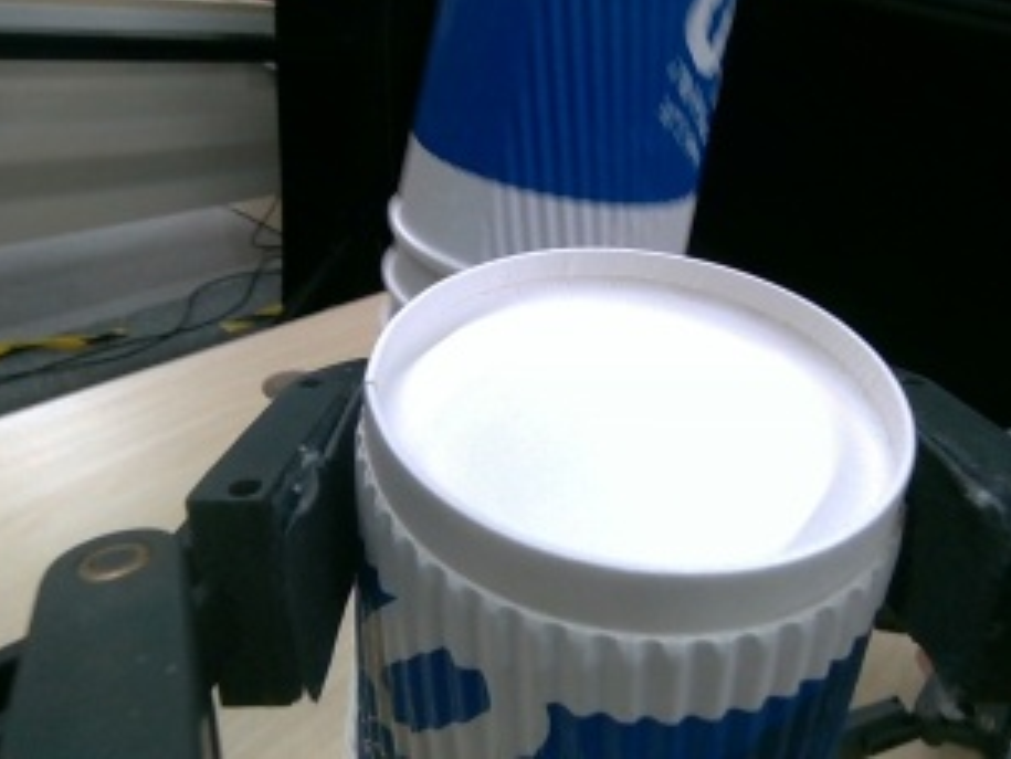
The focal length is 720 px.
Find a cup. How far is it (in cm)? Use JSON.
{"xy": [638, 425], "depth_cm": 7.9}
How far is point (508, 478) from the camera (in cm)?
7.2
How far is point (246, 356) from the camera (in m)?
0.595
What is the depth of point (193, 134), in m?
1.767
